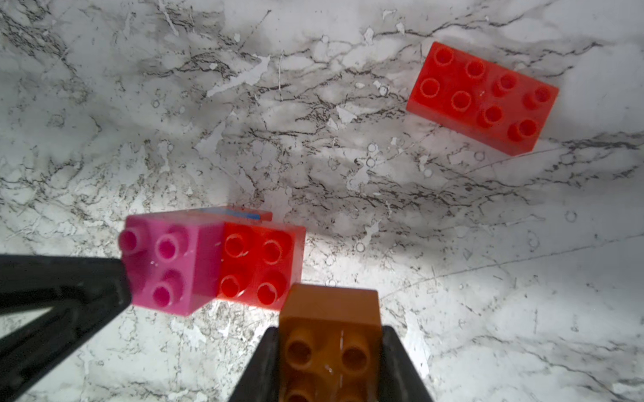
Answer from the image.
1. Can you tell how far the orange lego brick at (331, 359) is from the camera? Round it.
about 3 inches
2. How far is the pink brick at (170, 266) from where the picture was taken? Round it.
about 4 inches
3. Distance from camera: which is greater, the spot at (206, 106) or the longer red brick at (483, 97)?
the spot at (206, 106)
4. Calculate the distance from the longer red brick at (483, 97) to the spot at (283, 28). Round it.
about 5 inches
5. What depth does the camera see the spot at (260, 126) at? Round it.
about 7 inches
